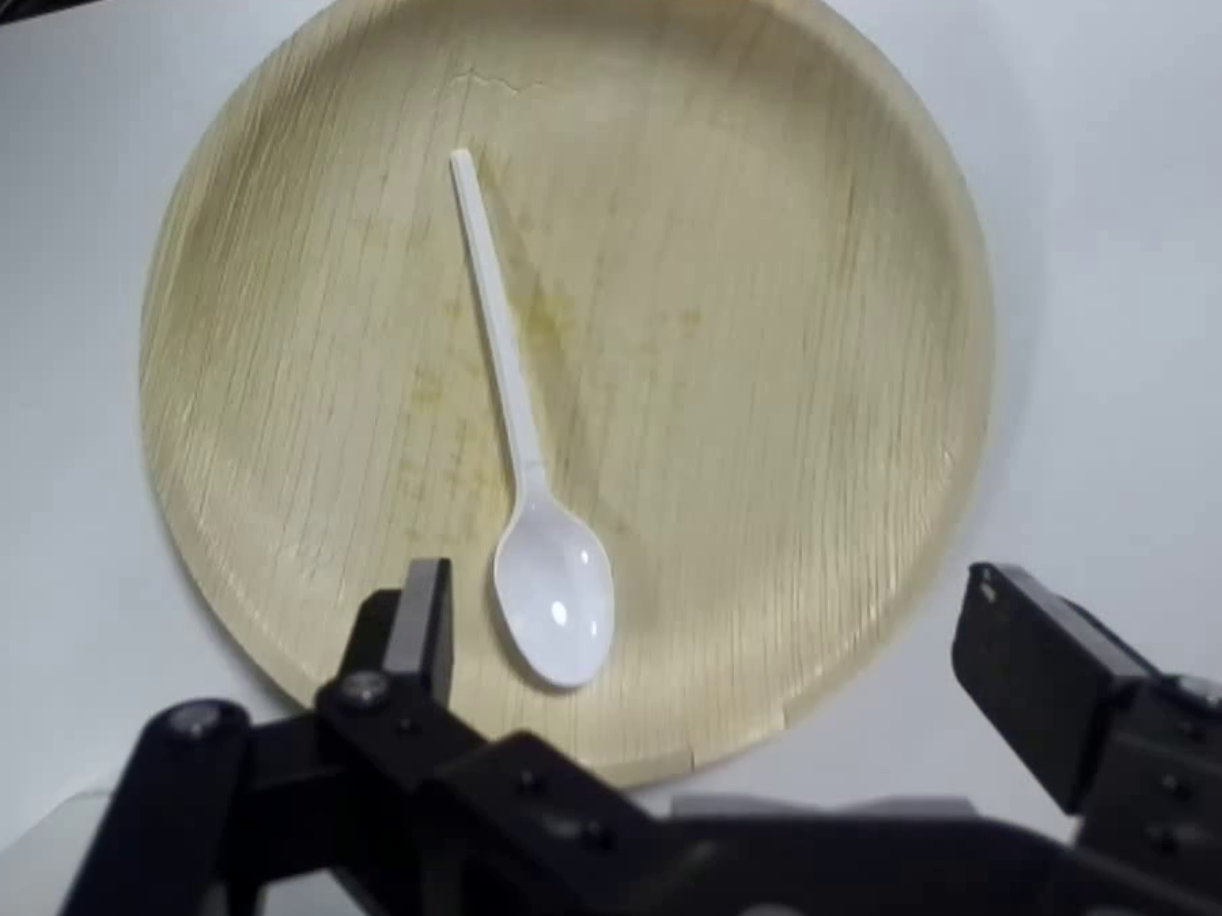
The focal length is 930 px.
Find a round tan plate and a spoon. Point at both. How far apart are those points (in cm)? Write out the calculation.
Round tan plate: pixel (727, 196), depth ~ 28.4 cm
Spoon: pixel (552, 563), depth ~ 29.5 cm
Difference in the image plane ~ 12.5 cm
Depth difference = 29.5 - 28.4 = 1.1 cm
Total distance = sqrt(difference in the image plane**2 + depth difference**2) = sqrt(12.5**2 + 1.1**2) = 12.5 cm
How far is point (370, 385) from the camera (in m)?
0.288
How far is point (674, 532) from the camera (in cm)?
29.9
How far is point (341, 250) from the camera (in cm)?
28.1
